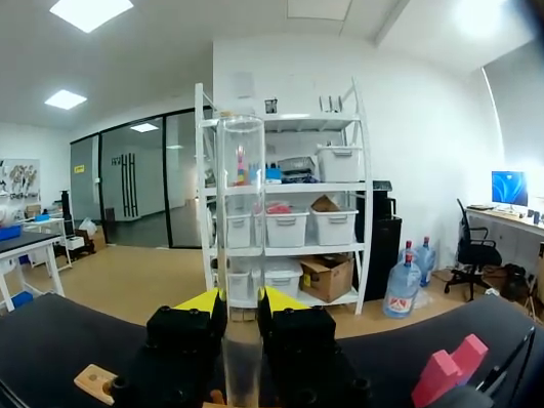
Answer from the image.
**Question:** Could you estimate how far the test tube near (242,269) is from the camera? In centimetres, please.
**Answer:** Roughly 9.1 cm from the viewpoint.

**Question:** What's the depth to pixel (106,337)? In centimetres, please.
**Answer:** Maybe 24.2 cm.

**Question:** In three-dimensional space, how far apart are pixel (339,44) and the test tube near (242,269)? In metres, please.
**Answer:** Around 2.414 m.

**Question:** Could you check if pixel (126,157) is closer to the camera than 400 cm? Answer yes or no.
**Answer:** yes

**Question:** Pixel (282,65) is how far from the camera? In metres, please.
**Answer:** Roughly 1.739 m from the viewpoint.

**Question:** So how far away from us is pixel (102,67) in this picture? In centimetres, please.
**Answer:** Roughly 168.9 cm.

